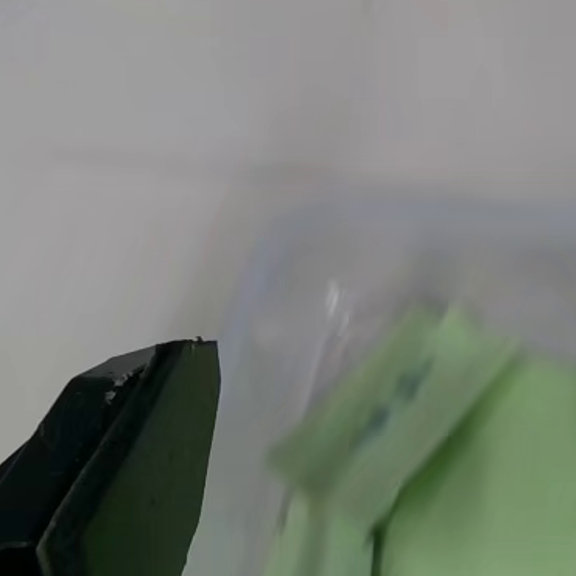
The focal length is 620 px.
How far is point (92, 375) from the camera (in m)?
0.075
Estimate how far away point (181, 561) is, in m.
0.082
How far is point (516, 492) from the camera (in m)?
0.181
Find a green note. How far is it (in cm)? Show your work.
Location: (360, 444)
Edges: (316, 500), (464, 314)
Apparent size = √((464 - 316)² + (500 - 314)²) = 238 px
True size ≈ 8.2 cm
Distance from the camera = focal length × true size / apparent size = 620 × 8.2 / 238 = 21.4 cm
